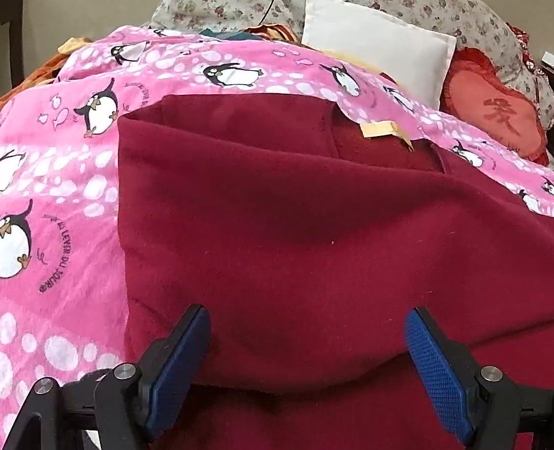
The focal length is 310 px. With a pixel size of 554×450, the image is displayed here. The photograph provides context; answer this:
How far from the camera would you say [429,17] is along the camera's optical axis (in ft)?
2.125

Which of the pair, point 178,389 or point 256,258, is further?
point 256,258

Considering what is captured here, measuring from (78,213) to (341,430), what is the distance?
185 millimetres

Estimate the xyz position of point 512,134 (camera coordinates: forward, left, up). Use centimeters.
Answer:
(63.1, -62.1, 25.3)

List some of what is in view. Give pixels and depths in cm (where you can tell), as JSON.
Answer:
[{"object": "pink penguin-print blanket", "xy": [19, 218]}, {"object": "dark red garment", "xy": [311, 248], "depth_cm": 14.6}, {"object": "tan label", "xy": [384, 129], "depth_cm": 21.9}, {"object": "red heart cushion", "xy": [497, 113], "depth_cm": 64.8}, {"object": "white pillow", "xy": [377, 39], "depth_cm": 61.8}]

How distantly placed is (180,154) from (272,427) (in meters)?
0.137

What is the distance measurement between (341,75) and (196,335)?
0.987 ft

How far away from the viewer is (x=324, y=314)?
0.428 feet

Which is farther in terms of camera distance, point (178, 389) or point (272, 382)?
point (272, 382)

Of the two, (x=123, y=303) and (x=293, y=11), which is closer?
(x=123, y=303)

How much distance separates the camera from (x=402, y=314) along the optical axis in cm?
12.8

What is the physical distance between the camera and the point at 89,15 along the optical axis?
2.899ft

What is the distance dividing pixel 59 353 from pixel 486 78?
1.040 m

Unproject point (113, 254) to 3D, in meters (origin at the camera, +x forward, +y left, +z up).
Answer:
(0.156, 0.092, -0.015)

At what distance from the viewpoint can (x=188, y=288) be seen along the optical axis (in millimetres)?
133

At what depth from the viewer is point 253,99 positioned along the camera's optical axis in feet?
0.636

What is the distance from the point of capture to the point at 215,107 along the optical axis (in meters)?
0.183

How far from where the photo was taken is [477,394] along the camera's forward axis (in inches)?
2.20
